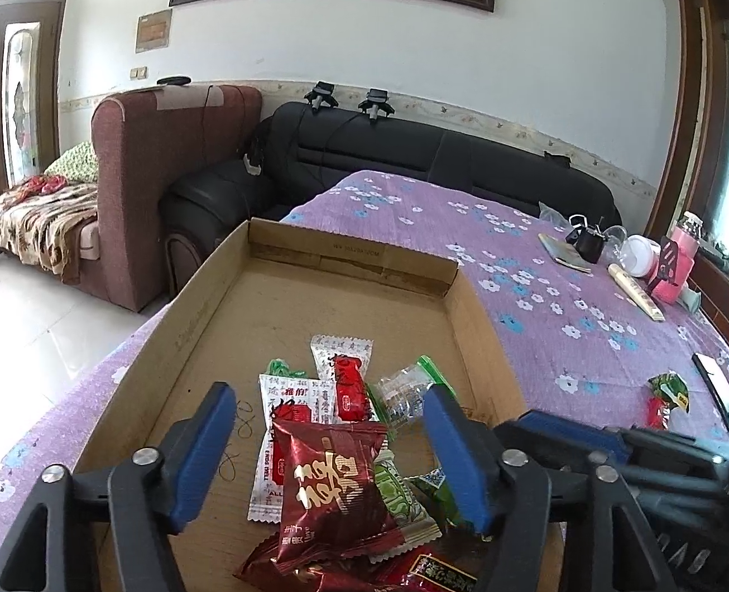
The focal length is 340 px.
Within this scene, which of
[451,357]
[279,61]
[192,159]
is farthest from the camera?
[279,61]

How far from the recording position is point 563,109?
54.53 inches

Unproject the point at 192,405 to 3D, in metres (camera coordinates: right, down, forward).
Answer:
(-0.094, 0.061, 0.165)

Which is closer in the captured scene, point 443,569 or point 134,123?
point 443,569

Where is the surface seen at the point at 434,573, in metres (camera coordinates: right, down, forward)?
(0.032, 0.111, 0.103)

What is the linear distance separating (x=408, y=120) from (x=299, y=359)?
65.66 inches

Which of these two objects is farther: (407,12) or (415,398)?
(407,12)

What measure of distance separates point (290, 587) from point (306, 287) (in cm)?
23.0

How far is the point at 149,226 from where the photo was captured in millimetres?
1123

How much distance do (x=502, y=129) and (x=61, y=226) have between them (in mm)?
2161

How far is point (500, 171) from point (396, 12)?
38.66 inches

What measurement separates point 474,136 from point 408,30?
2.147ft

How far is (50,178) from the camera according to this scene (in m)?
1.389

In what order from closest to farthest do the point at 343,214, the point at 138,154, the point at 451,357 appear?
1. the point at 451,357
2. the point at 343,214
3. the point at 138,154

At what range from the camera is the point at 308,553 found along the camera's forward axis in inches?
3.65

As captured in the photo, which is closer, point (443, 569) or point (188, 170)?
point (443, 569)

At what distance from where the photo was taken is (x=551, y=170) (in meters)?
1.401

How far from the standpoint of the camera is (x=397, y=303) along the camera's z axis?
0.299 metres

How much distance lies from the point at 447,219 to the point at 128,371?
512 millimetres

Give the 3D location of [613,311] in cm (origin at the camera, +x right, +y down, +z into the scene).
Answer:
(35.7, 2.1, 39.5)

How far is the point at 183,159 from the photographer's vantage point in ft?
3.823

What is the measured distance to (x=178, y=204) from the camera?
113.6 centimetres

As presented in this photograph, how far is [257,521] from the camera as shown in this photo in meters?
0.123
